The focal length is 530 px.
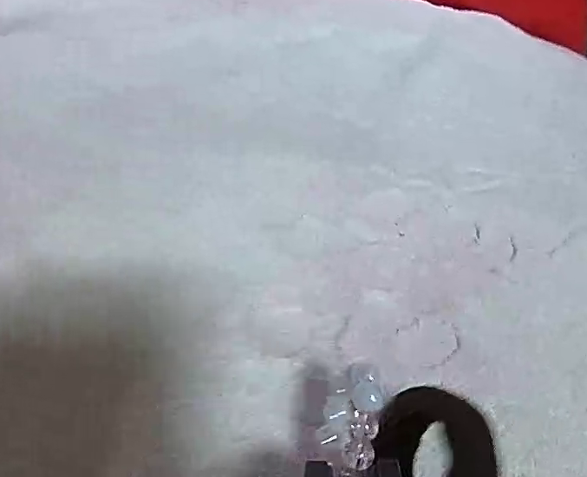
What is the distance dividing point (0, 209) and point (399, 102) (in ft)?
0.72

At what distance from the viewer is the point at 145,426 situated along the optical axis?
0.14 m

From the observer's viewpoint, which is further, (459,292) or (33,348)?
(459,292)

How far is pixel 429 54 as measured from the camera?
1.250ft

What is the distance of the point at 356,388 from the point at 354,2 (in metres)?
0.40

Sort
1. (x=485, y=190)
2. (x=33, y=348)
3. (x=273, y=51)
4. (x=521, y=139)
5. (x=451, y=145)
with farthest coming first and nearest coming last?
(x=273, y=51), (x=521, y=139), (x=451, y=145), (x=485, y=190), (x=33, y=348)

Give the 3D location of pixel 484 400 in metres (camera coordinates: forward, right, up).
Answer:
(0.155, 0.060, -0.050)

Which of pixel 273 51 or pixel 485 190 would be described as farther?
pixel 273 51

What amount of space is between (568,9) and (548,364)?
2.085 ft

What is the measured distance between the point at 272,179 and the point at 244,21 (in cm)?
21.9

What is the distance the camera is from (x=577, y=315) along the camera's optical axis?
18.8 cm

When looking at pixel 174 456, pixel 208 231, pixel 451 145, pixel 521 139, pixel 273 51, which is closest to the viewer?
pixel 174 456

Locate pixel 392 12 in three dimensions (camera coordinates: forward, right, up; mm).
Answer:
(445, 83, 207)

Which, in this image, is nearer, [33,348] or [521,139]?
[33,348]

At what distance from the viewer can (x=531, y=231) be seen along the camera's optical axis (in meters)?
0.22

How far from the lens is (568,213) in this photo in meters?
0.24

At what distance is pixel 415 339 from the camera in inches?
6.70

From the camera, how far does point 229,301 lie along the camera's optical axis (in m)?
0.17

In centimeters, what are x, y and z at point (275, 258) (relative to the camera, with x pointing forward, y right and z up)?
(19.0, -0.6, -0.7)

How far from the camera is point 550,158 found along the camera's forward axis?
0.29 meters

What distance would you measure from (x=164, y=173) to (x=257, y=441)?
0.412ft

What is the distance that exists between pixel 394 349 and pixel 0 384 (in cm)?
12.6

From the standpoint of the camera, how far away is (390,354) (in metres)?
0.17
